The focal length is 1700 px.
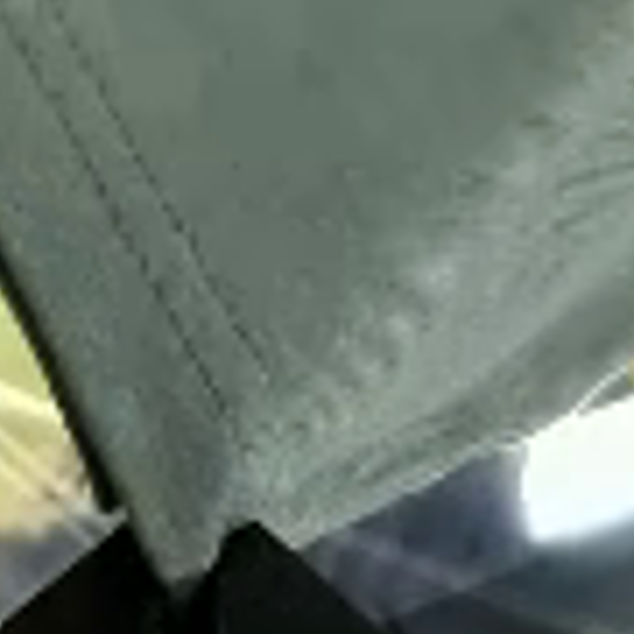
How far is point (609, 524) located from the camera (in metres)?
0.355

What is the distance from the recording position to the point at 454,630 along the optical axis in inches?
13.15

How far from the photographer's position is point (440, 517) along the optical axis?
317 mm

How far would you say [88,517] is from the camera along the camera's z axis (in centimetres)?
25.6

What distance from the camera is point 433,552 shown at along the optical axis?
0.320 meters
